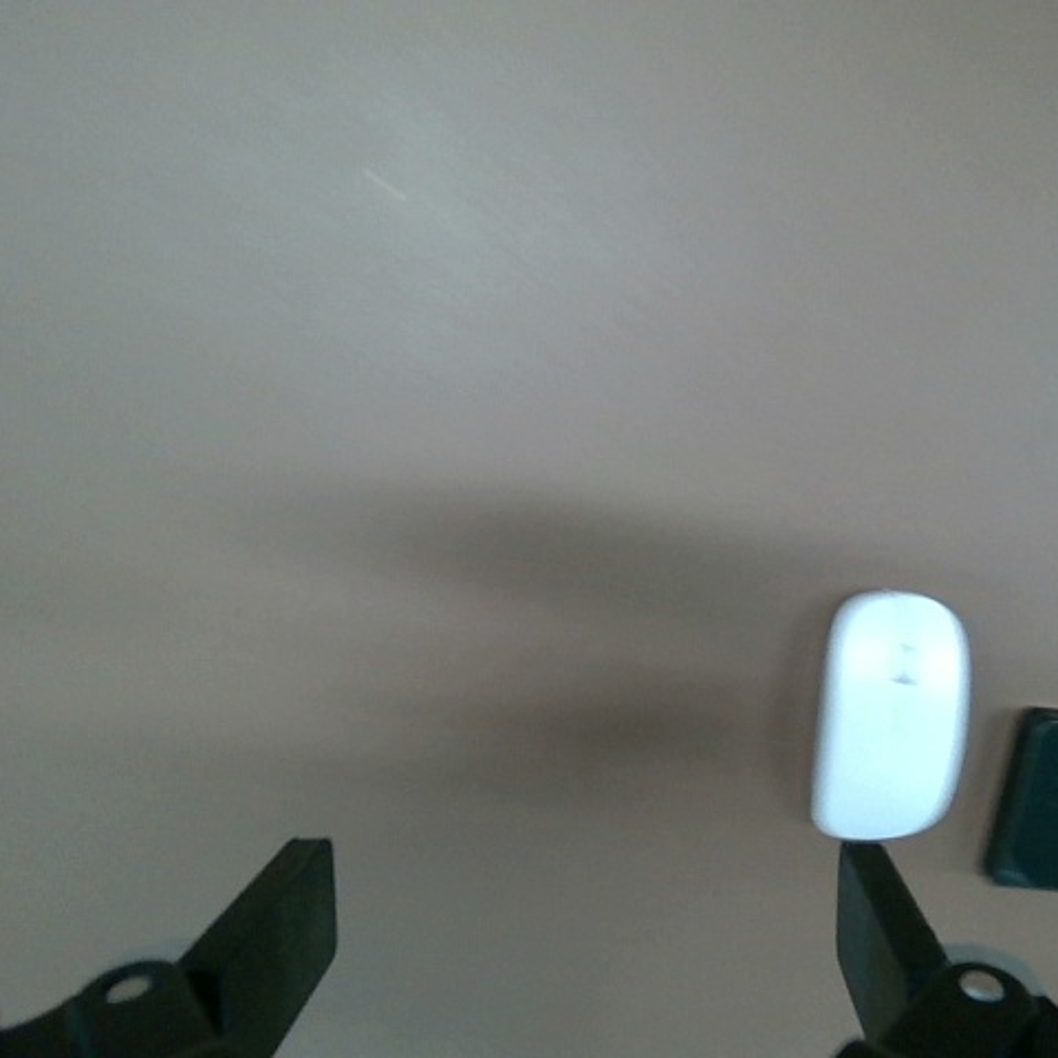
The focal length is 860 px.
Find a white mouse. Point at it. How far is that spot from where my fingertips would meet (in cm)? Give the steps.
Where the fingertips would meet: at (588, 861), depth ≈ 16.4 cm
White mouse: at (891, 737), depth ≈ 35.9 cm
Forward = object depth - fingertip depth = 35.9 - 16.4 = 19.5 cm
Right of the fingertips ≈ 11.6 cm
Down from the fingertips ≈ 2.2 cm
Straight-line distance = √(forward² + right² + down²) = √(19.5² + 11.6² + 2.2²) = 22.8 cm
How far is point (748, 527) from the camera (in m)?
0.357
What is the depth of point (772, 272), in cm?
33.7
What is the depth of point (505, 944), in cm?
38.2
